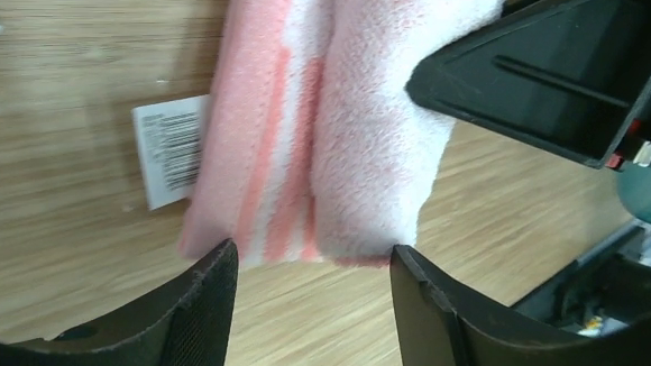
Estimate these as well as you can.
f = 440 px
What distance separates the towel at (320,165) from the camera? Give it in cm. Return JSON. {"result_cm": 15.3}
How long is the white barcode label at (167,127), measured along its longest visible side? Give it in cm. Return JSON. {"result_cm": 3.3}
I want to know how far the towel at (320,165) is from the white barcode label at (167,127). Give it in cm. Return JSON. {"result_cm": 5.2}
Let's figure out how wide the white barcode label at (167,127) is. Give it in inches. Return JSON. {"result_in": 0.8}
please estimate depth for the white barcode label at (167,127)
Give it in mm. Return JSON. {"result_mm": 145}
